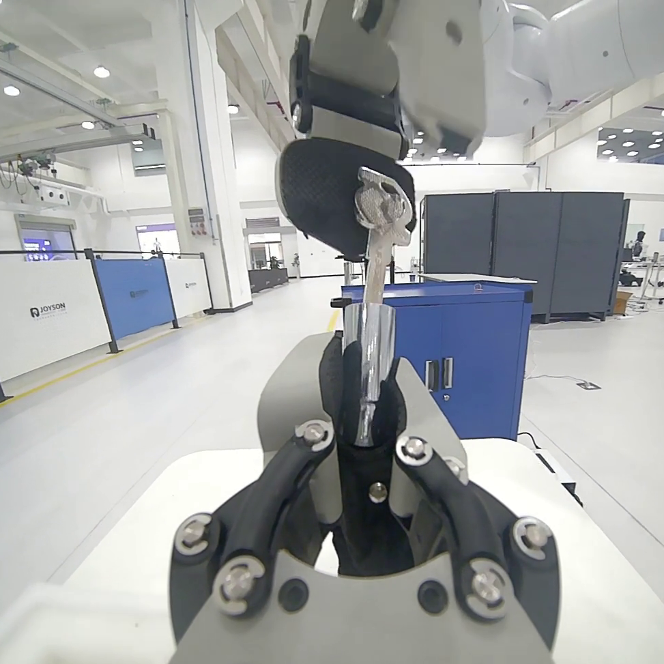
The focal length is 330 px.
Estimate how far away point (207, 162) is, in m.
4.615
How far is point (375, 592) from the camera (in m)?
0.060
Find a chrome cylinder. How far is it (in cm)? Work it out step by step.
Position in the image: (368, 323)
Endpoints: (369, 303), (369, 446)
Size in pixels = 446 - 303 = 143 px
True size: about 4.9 cm
Distance = focal length * true size / size in pixels = 330 * 4.9 / 143 = 11.3 cm
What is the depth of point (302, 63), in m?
0.126
